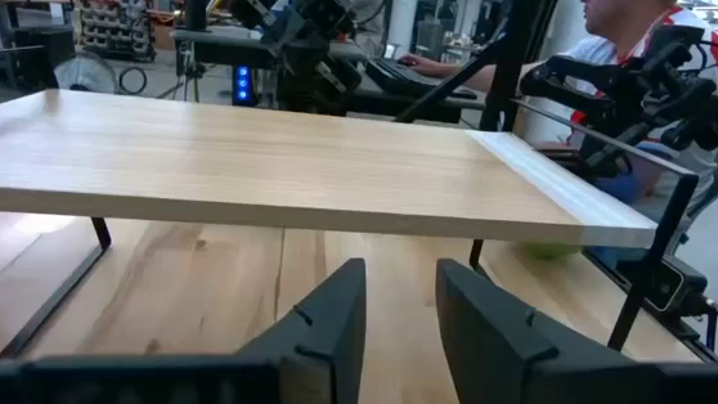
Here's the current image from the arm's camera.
Does the shelf @ (290, 161) fall at a range of less than 60 centimeters from the camera? Format: JSON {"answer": true}
Camera distance of point (532, 232) in cm? Format: JSON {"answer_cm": 22.4}
Give the depth of point (614, 221) relative to the camera. [cm] Format: JSON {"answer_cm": 23.7}
Need the farther of point (164, 349) and point (393, 304) from the camera. Format: JSON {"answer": "point (393, 304)"}
Point (466, 131) is less than 57 centimeters from camera, true? Format: JSON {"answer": true}
Can you tell how far point (98, 12) is from the camera in cm? Format: JSON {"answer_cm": 232.9}
